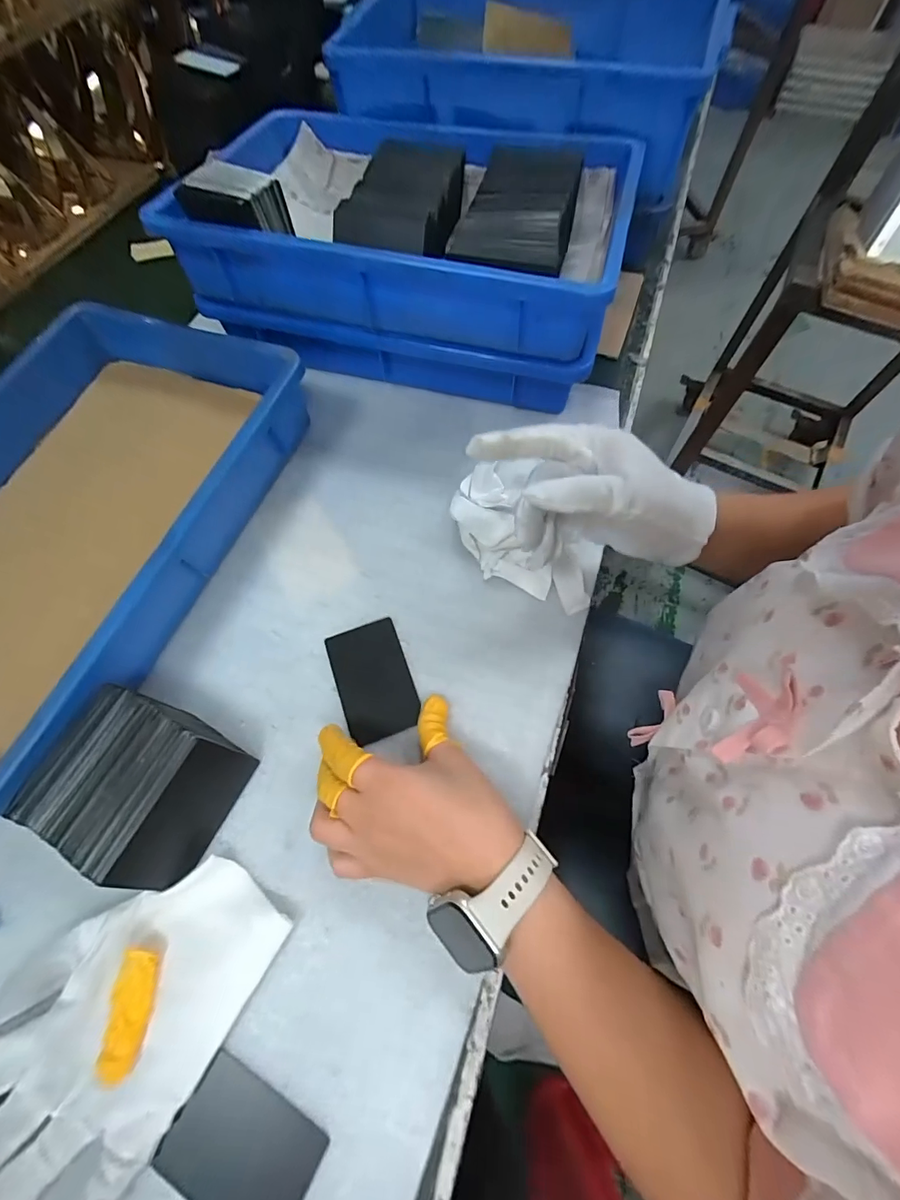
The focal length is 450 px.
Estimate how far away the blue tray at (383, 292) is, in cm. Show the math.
Opposite edges: (140, 207), (614, 296)
Real size ≈ 45.8 cm
Apparent size = sqrt((614 - 140)^2 + (296 - 207)^2) = 482 px
Distance from the camera = focal length * real size / apparent size = 450 * 45.8 / 482 = 42.8 cm
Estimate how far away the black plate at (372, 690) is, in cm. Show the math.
Opposite edges: (354, 628), (390, 736)
Real size ≈ 8.3 cm
Apparent size = sqrt((390 - 354)^2 + (736 - 628)^2) = 114 px
Distance from the camera = focal length * real size / apparent size = 450 * 8.3 / 114 = 32.8 cm
